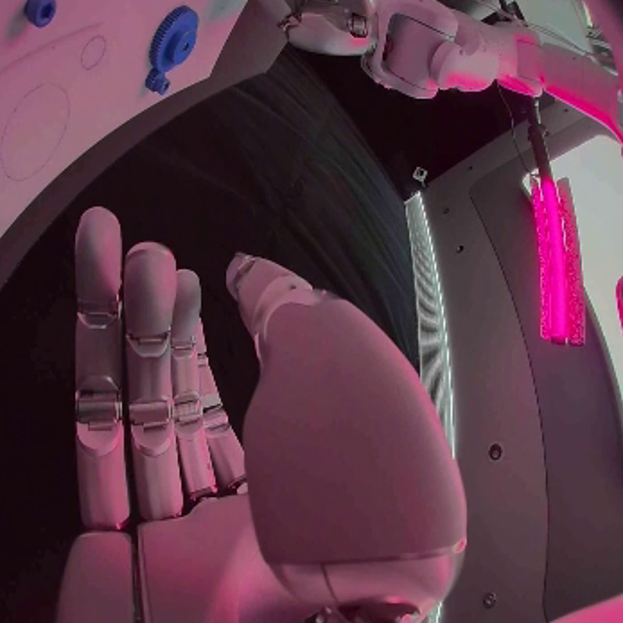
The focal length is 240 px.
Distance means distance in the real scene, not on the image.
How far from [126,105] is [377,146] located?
3017 mm

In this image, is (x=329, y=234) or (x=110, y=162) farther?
(x=329, y=234)

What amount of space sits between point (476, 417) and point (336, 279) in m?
1.048

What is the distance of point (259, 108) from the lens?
1.075 meters

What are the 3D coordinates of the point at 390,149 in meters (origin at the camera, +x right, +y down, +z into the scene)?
(0.982, -1.535, 2.672)

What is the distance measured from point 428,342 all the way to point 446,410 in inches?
16.00

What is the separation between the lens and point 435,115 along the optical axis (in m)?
2.308

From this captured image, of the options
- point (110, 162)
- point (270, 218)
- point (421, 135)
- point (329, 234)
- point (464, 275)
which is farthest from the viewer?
point (421, 135)

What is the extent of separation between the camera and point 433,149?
254.5 centimetres

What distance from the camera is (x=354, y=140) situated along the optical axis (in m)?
2.159

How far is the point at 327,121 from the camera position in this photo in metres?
1.771

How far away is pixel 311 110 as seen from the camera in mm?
1611

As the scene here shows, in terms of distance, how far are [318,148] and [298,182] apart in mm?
479

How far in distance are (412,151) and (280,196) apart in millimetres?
2439

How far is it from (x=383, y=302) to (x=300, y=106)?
46.04 inches

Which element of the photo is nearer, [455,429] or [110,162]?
[110,162]

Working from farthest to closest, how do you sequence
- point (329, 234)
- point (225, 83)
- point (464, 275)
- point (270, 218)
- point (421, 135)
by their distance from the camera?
point (421, 135) → point (464, 275) → point (329, 234) → point (270, 218) → point (225, 83)

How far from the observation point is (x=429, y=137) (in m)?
2.470

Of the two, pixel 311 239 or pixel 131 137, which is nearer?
pixel 131 137

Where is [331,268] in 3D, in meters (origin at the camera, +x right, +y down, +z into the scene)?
(0.089, -0.153, 1.086)

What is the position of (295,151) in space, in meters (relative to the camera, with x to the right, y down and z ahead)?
(-0.060, -0.667, 1.183)

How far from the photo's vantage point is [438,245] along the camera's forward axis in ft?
7.141

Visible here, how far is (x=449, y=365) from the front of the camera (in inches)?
60.10
